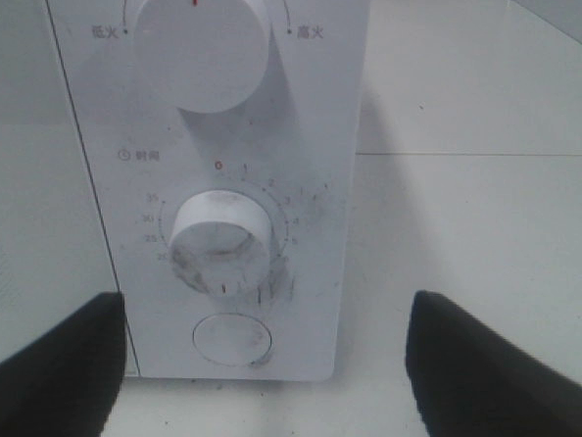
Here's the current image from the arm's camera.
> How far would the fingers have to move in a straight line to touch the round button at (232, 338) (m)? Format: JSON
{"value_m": 0.106}
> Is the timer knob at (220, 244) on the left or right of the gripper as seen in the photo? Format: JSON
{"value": "left"}
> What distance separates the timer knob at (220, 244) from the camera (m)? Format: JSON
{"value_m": 0.169}
